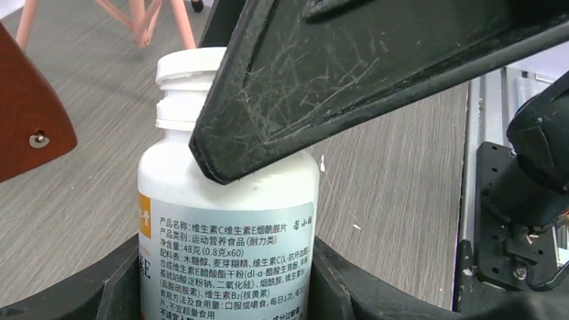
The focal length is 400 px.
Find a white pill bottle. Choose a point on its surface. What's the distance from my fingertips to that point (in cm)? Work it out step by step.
Where the fingertips would meet: pixel (222, 238), depth ≈ 14.9 cm
White pill bottle: pixel (228, 271), depth ≈ 9.5 cm
Forward = object depth - fingertip depth = 9.5 - 14.9 = -5.4 cm
Right of the fingertips ≈ 0.3 cm
Down from the fingertips ≈ 0.1 cm
Total distance = √(forward² + right² + down²) = √((-5.4)² + 0.3² + 0.1²) = 5.4 cm
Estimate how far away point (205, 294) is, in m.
0.096
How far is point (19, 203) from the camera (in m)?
0.396
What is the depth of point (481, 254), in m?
0.373
